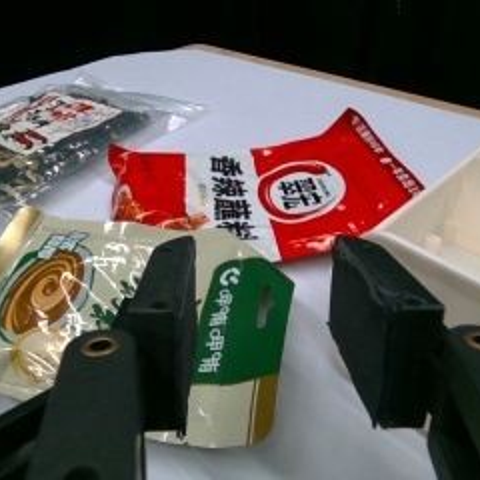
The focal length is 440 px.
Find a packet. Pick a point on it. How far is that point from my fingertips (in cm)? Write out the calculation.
Where the fingertips would meet: at (261, 265), depth ≈ 11.2 cm
Packet: at (301, 193), depth ≈ 32.1 cm
Forward = object depth - fingertip depth = 32.1 - 11.2 = 20.9 cm
Right of the fingertips ≈ 4.6 cm
Down from the fingertips ≈ -4.1 cm
Total distance = √(forward² + right² + down²) = √(20.9² + 4.6² + (-4.1)²) = 21.8 cm
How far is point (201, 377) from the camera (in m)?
0.195
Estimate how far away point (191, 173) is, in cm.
33.9
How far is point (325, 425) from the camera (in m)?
0.187
